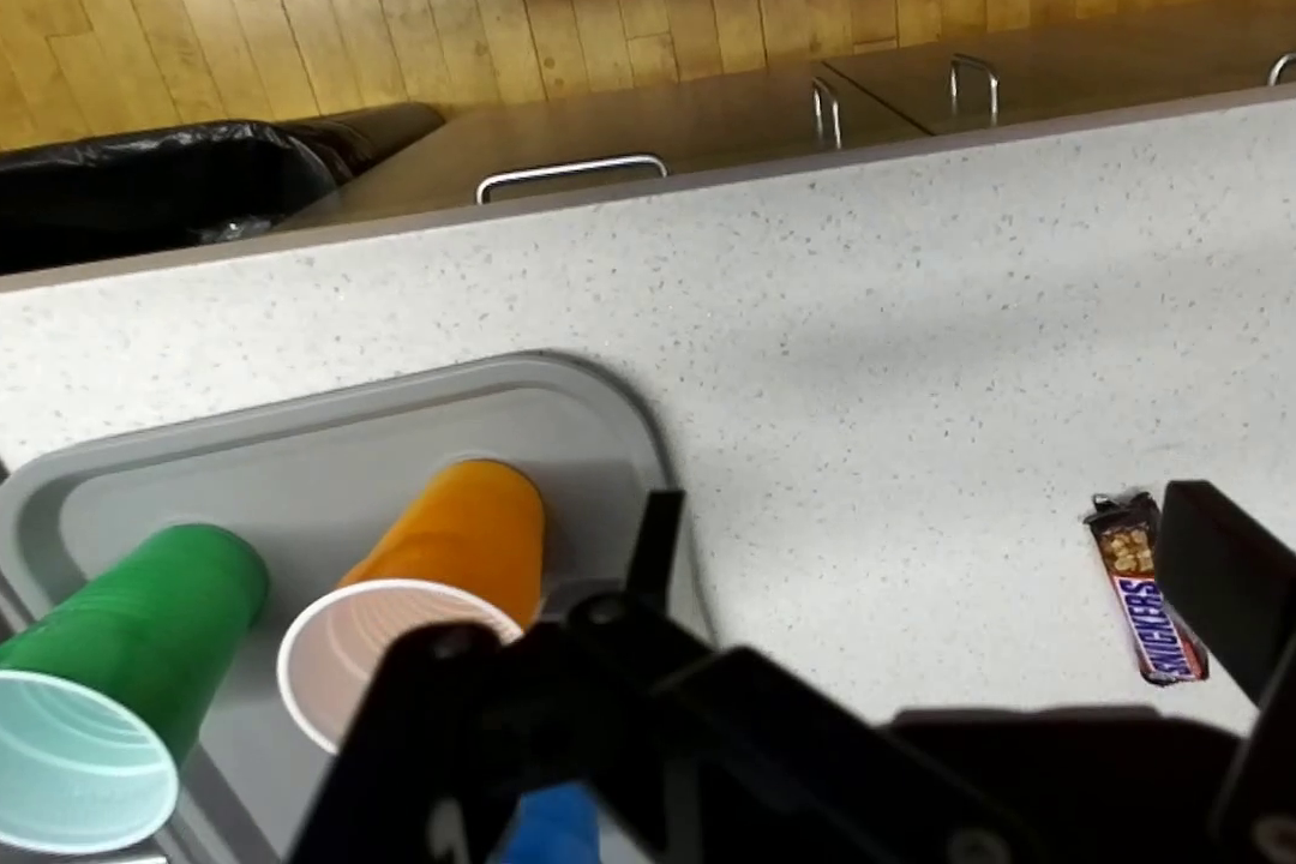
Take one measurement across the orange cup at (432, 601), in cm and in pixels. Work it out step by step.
Physical size ≈ 13.3 cm
Edge pixels: (305, 731), (538, 494)
Apparent size = sqrt((538 - 305)^2 + (731 - 494)^2) = 332 px
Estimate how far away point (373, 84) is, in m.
1.241
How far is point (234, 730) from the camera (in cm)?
47.2
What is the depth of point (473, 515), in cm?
36.1
